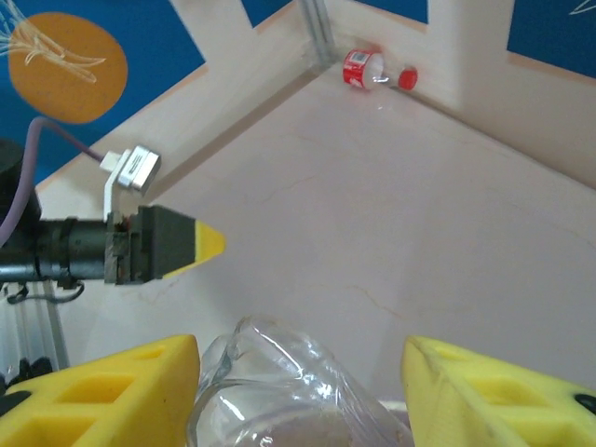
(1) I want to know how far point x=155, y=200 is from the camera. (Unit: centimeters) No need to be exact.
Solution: 70cm or so.
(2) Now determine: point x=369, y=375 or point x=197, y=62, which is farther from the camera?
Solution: Point x=197, y=62, it's more distant.
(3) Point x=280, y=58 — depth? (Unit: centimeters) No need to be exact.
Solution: 74cm.
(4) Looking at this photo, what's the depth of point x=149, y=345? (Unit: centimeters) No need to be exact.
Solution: Looks like 8cm.
